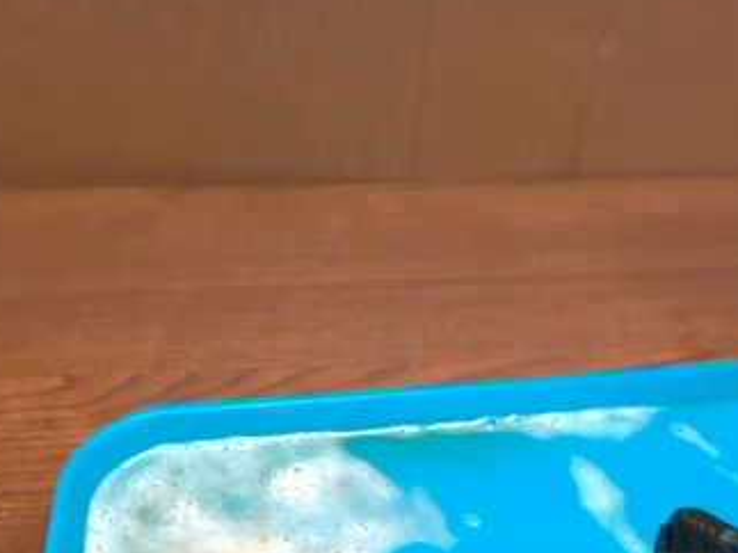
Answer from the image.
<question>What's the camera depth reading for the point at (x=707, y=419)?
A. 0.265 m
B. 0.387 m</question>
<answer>B</answer>
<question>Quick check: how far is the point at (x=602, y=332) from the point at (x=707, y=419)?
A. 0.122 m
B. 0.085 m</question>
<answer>B</answer>
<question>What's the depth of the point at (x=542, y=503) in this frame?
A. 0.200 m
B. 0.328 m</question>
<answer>B</answer>
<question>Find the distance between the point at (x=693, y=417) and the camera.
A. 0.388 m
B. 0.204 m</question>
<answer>A</answer>
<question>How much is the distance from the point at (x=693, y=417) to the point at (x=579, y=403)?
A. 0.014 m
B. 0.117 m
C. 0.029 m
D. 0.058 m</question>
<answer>D</answer>
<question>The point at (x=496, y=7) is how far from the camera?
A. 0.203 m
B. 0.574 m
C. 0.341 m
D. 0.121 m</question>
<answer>B</answer>
